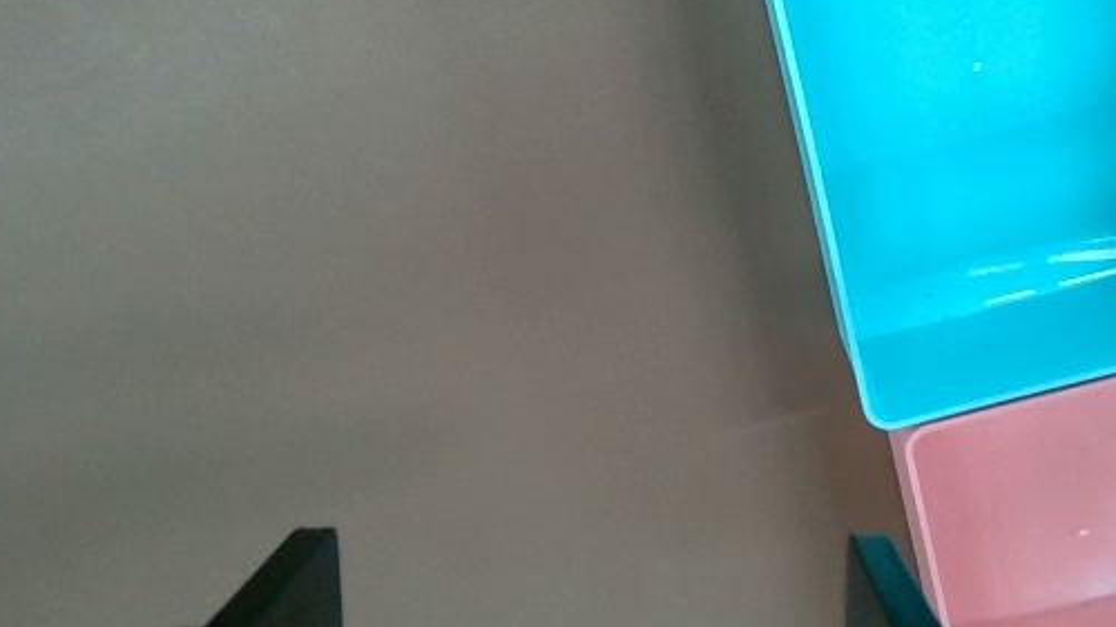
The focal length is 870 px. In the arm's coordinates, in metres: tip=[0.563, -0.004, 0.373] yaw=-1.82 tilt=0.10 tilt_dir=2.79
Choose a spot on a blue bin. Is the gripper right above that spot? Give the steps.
Blue bin: pixel (1012, 103)
Going straight down, the gripper lands at: (639, 208)
Error right in the picture ≈ 0.223 m
Error up in the picture ≈ 0.061 m
Picture right, in the arm's axes = (cos(yaw), sin(yaw)) = (cos(-1.82), sin(-1.82)) = (-0.247, -0.969)
Picture up, in the arm's axes = (-sin(yaw), cos(yaw)) = (0.969, -0.247)
Move = error right × picture right + error up × picture up = 0.223 × (-0.247, -0.969) + 0.061 × (0.969, -0.247) = (0.004, -0.231) m
Target = tip + move = (0.563, -0.004) + (0.004, -0.231) = (0.567, -0.235) m
Length of the move = √(0.004² + (-0.231)²) = 0.231 m
Lined up (within 0.02 m)? 0.231 ≥ 0.02, so no
